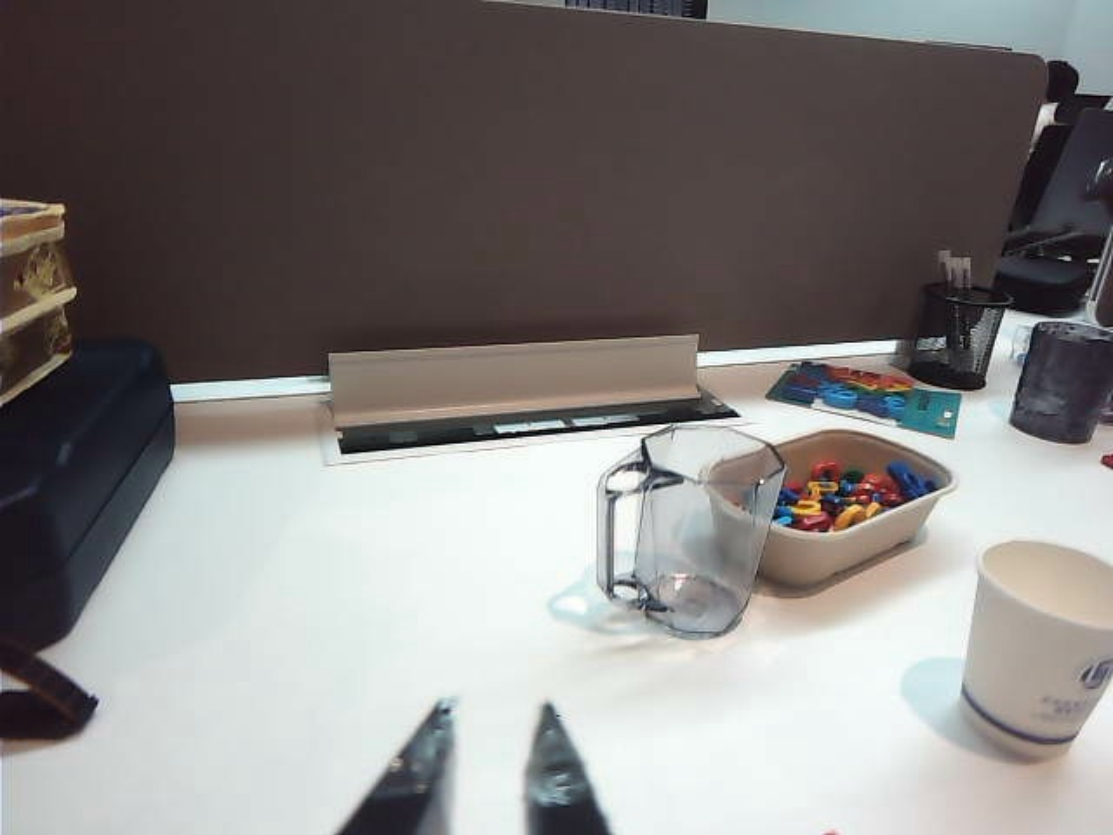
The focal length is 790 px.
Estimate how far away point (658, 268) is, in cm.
80.0
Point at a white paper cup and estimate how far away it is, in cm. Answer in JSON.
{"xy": [1037, 677], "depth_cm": 35.8}
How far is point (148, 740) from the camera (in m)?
0.358
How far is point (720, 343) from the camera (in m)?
0.868
